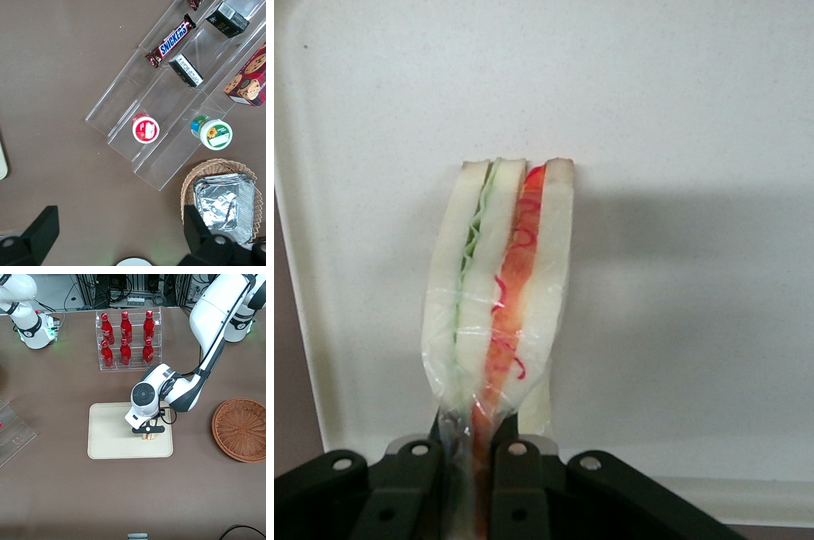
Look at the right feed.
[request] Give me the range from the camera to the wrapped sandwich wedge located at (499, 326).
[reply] 13.8 centimeters
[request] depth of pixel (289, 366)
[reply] 22.7 centimeters
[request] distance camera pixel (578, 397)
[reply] 22.6 centimeters
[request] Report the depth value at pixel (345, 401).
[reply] 23.0 centimeters
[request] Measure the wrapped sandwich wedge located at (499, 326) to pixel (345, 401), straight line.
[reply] 14.1 centimeters
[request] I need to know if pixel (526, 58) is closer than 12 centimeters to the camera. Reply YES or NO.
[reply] NO
